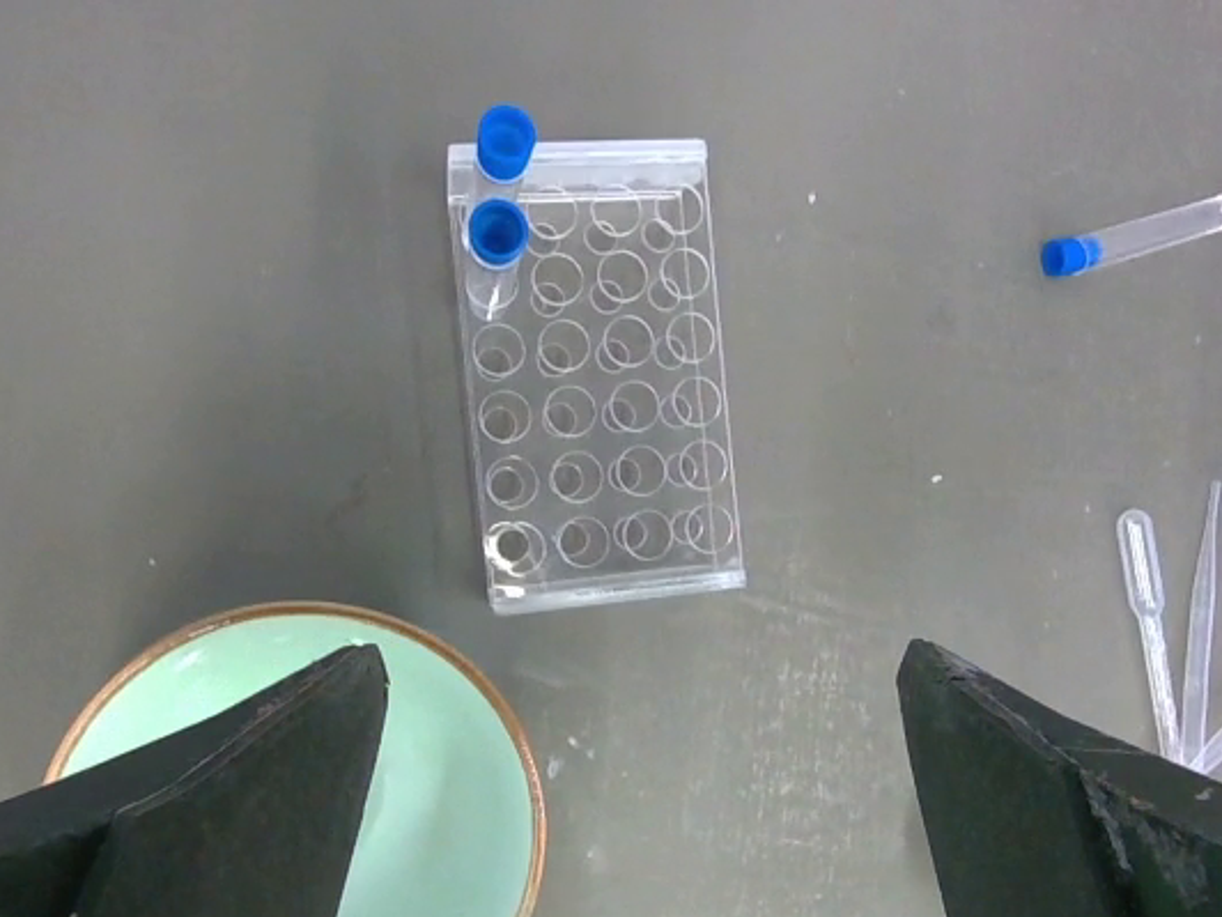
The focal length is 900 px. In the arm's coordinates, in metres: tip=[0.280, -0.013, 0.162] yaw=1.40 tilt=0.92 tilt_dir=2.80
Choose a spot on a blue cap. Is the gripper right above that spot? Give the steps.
Blue cap: pixel (506, 132)
Where the gripper would land: (544, 624)
Error right in the image ≈ -0.019 m
Error up in the image ≈ 0.114 m
Image right, in the arm's axes = (cos(yaw), sin(yaw)) = (cos(1.40), sin(1.40)) = (0.170, 0.985)
Image up, in the arm's axes = (-sin(yaw), cos(yaw)) = (-0.985, 0.170)
Move = error right × image right + error up × image up = -0.019 × (0.170, 0.985) + 0.114 × (-0.985, 0.170) = (-0.116, 0.001) m
Goal = tip + move = (0.280, -0.013) + (-0.116, 0.001) = (0.164, -0.012) m
Distance to move = √((-0.116)² + 0.001²) = 0.116 m
Lined up (within 0.02 m)? 0.116 ≥ 0.02, so no
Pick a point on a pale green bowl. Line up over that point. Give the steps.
Pale green bowl: pixel (449, 851)
Where the gripper would land: (544, 624)
Error right in the image ≈ -0.031 m
Error up in the image ≈ -0.064 m
Image right, in the arm's axes = (cos(yaw), sin(yaw)) = (cos(1.40), sin(1.40)) = (0.170, 0.985)
Image up, in the arm's axes = (-sin(yaw), cos(yaw)) = (-0.985, 0.170)
Move = error right × image right + error up × image up = -0.031 × (0.170, 0.985) + (-0.064) × (-0.985, 0.170) = (0.058, -0.041) m
Goal = tip + move = (0.280, -0.013) + (0.058, -0.041) = (0.338, -0.054) m
Distance to move = √(0.058² + (-0.041)²) = 0.071 m
Lined up to begin with (within 0.02 m)? 0.071 ≥ 0.02, so no
